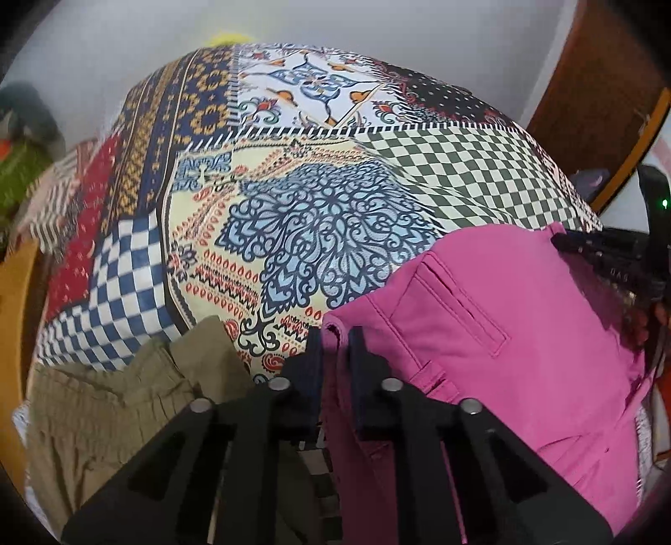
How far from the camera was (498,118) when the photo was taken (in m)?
0.275

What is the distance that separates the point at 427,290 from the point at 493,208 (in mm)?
162

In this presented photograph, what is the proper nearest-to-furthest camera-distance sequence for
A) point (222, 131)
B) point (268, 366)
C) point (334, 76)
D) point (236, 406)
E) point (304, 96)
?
point (236, 406)
point (268, 366)
point (222, 131)
point (304, 96)
point (334, 76)

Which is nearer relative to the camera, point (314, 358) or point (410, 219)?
point (314, 358)

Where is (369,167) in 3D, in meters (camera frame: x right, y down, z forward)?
(0.024, -0.076, 0.181)

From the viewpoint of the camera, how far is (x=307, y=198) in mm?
153

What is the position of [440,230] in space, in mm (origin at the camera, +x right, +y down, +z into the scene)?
(62, -24, 143)

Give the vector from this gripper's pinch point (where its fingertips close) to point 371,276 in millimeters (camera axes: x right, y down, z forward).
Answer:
(18, -31, 1)

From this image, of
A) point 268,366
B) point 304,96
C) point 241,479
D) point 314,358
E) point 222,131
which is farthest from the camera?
point 304,96

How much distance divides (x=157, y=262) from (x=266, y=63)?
286 millimetres

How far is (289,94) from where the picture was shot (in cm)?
23.6

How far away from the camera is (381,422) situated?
6.5cm

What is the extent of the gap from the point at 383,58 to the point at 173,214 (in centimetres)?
130.8

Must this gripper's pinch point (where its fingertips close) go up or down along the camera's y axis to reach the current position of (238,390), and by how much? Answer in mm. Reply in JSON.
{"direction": "down", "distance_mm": 29}

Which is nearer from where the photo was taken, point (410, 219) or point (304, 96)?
point (410, 219)

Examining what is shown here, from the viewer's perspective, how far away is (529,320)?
10.5 centimetres

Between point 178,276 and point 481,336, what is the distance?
171mm

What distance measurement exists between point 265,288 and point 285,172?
9.3 cm

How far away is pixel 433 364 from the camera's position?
0.337 ft

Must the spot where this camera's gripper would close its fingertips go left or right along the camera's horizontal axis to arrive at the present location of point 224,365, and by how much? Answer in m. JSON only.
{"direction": "left", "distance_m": 0.060}

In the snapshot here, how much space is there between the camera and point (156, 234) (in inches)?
5.80

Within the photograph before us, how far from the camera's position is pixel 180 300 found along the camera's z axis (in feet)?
0.448

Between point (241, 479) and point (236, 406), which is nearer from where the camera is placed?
point (241, 479)

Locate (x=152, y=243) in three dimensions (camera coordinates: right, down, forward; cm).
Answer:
(-12.8, -1.8, 14.5)

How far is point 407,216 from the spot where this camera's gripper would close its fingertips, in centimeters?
7.9

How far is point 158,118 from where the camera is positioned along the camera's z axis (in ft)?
0.624

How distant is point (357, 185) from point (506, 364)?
0.134m
